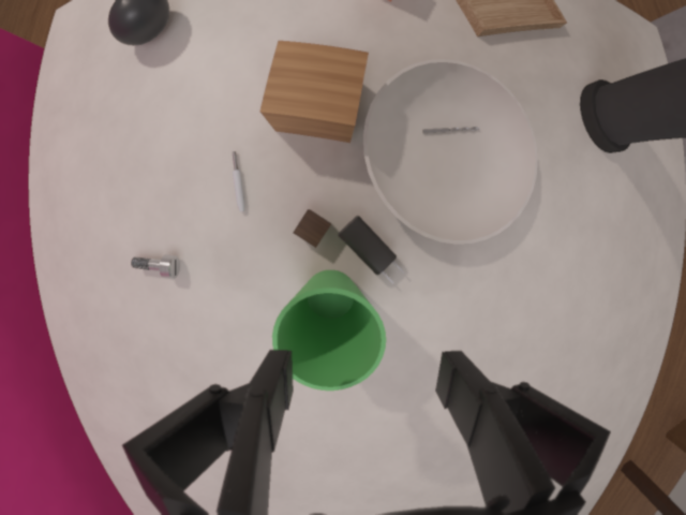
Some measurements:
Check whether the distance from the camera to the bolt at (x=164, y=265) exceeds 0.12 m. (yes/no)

yes

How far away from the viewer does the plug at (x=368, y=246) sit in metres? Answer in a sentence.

The image puts the plug at (x=368, y=246) at a depth of 0.253 m.

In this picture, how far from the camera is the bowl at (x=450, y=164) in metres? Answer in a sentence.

The bowl at (x=450, y=164) appears at a camera distance of 0.263 m.

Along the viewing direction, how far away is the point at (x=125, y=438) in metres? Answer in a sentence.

The camera sees the point at (x=125, y=438) at a depth of 0.310 m.

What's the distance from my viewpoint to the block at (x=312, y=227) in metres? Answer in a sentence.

The distance from the camera to the block at (x=312, y=227) is 0.250 m.

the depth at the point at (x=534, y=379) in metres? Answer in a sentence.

The depth of the point at (x=534, y=379) is 0.308 m.

